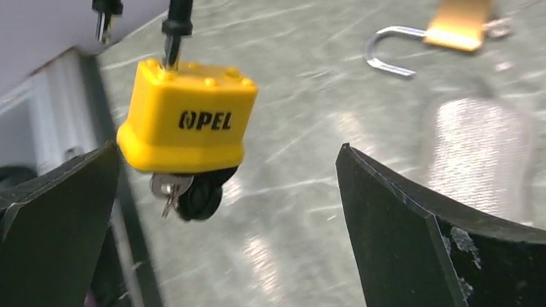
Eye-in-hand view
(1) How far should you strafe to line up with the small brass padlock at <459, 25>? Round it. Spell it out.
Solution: right by twenty-four centimetres
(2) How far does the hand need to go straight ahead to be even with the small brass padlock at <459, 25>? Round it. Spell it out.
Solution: twenty-five centimetres
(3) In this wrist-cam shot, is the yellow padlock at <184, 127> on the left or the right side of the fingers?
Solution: left
